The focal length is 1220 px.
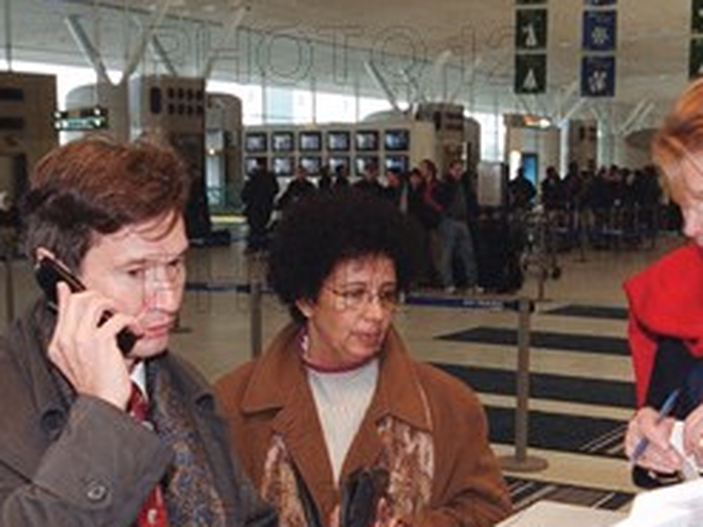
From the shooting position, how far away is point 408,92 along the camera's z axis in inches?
1412

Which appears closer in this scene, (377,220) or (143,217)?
(143,217)

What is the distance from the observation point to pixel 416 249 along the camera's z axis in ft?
11.3

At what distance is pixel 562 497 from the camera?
6.40 meters

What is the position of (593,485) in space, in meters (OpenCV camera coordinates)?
(1.40, 1.28, 6.87)

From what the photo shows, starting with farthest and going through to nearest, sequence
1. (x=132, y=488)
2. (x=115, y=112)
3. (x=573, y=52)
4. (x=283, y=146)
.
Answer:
1. (x=573, y=52)
2. (x=283, y=146)
3. (x=115, y=112)
4. (x=132, y=488)

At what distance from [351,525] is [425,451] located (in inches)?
11.9

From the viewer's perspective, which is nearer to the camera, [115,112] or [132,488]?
[132,488]

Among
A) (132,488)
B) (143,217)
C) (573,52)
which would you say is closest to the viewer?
(132,488)

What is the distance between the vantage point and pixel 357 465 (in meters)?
3.03

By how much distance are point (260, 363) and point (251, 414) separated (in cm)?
16

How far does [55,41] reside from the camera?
1155 inches

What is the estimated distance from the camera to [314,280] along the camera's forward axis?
10.5ft

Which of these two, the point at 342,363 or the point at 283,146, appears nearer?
the point at 342,363

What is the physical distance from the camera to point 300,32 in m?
29.0

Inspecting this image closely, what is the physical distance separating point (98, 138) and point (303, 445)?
3.57 feet

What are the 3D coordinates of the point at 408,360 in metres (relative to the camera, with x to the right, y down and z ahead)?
(0.15, 0.25, 3.18)

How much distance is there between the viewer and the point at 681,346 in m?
2.40

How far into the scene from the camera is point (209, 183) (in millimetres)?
26768

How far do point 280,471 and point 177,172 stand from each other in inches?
42.4

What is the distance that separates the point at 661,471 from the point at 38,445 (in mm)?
1044

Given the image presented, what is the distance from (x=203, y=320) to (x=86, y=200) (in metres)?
12.1

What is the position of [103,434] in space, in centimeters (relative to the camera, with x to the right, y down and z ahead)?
(-35, 24, 171)
